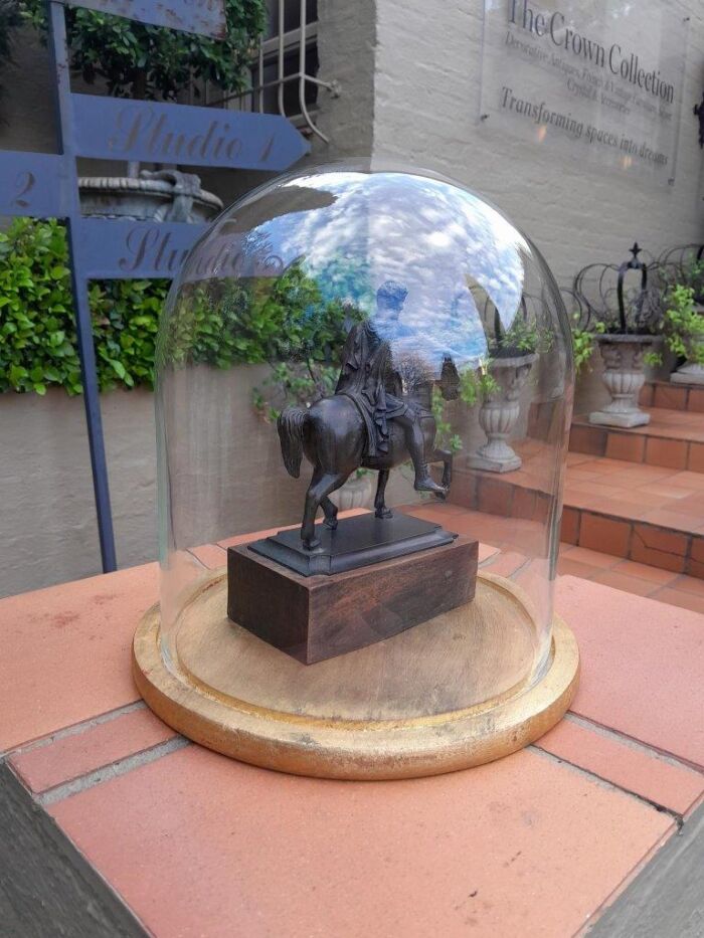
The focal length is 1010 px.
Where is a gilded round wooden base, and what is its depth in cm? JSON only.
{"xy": [362, 691], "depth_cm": 66.7}
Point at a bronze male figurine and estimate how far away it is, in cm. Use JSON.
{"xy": [366, 421], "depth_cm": 69.8}
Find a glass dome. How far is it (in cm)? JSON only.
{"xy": [346, 403], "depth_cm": 69.4}
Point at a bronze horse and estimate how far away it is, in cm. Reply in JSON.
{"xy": [349, 446], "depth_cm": 69.2}
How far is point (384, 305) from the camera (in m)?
0.693
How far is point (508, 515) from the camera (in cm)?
84.5
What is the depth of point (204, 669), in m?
0.690
